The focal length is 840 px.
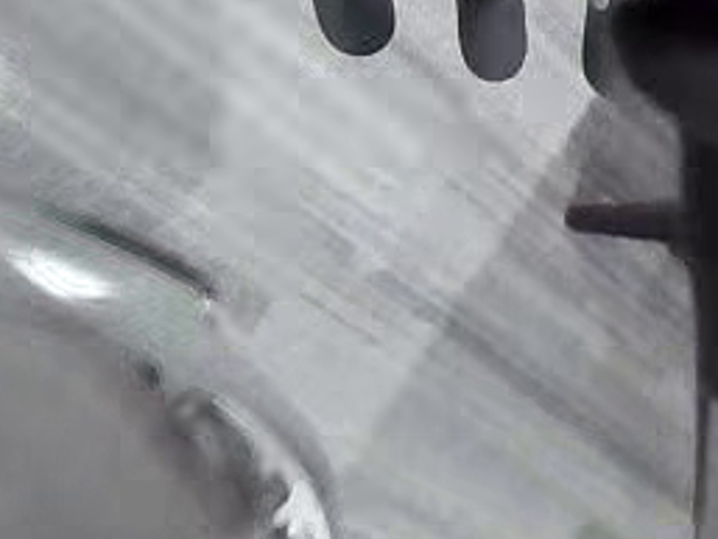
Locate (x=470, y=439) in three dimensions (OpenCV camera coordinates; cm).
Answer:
(9.0, 13.6, 69.9)

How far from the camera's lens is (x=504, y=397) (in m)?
0.702

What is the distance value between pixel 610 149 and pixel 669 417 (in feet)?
0.844

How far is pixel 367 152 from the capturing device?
633 millimetres

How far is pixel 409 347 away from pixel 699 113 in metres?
0.619

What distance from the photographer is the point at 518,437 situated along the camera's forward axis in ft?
2.339

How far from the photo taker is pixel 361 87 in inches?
24.50

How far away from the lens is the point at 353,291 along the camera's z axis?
649mm

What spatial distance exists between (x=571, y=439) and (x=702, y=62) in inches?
28.01

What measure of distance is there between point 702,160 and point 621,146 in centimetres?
67.5

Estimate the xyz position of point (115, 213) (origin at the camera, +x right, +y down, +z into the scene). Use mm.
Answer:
(-146, -38, 590)

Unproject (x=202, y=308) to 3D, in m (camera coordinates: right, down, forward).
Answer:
(-0.098, 0.023, 0.617)

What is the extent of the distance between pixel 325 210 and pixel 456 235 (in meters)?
0.105

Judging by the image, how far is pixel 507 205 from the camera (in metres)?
0.675

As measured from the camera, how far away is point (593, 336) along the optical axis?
0.720 meters

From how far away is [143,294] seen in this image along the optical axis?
0.604m

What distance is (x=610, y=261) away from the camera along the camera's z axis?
714 mm

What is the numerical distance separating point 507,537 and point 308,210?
320 millimetres
